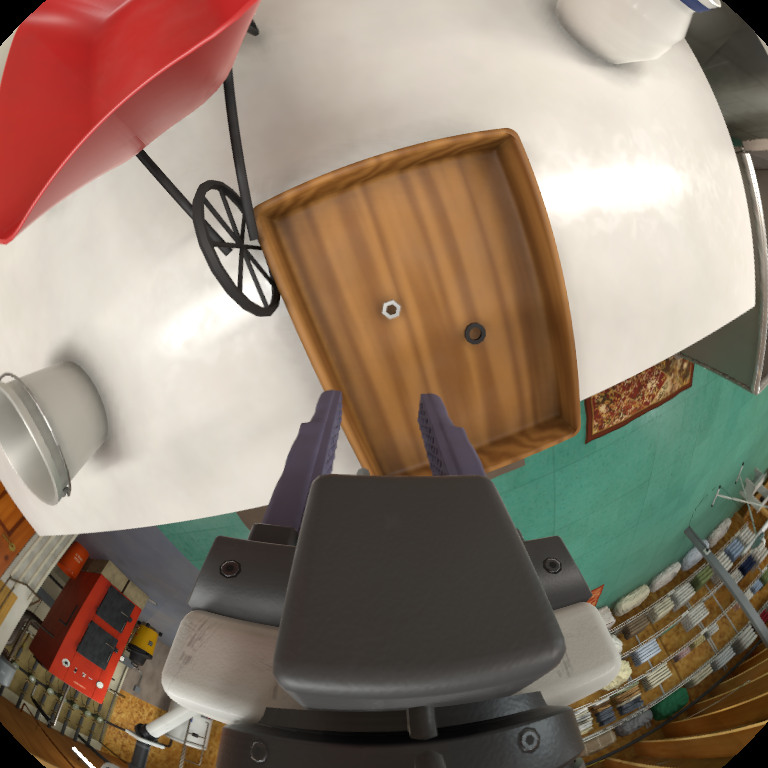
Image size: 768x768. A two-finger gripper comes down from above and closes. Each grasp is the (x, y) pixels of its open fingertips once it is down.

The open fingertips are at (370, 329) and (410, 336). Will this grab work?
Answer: No

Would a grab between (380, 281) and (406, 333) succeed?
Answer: Yes

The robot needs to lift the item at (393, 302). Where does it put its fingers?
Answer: [[371, 315], [410, 300]]

